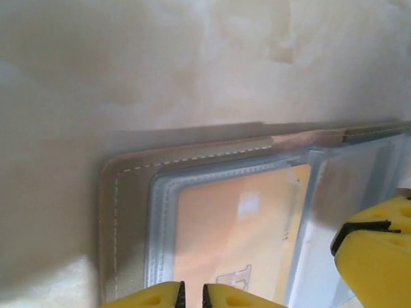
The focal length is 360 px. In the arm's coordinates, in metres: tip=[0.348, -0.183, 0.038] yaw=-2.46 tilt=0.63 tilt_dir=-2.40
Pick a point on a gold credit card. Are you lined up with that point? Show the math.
Gold credit card: at (238, 231)
Spot straight below the gripper: (158, 263)
Offset right in the picture ≈ 0.032 m
Offset up in the picture ≈ 0.000 m
Picture right, in the arm's axes = (cos(yaw), sin(yaw)) = (cos(-2.46), sin(-2.46)) = (-0.777, -0.630)
Picture up, in the arm's axes = (-sin(yaw), cos(yaw)) = (0.630, -0.777)
Move = offset right × picture right + offset up × picture up = 0.032 × (-0.777, -0.630) + 0.000 × (0.630, -0.777) = (-0.025, -0.020) m
Goal = tip + move = (0.348, -0.183) + (-0.025, -0.020) = (0.323, -0.203) m
Distance to move = √((-0.025)² + (-0.020)²) = 0.032 m
Lined up (within 0.02 m)? 0.032 ≥ 0.02, so no
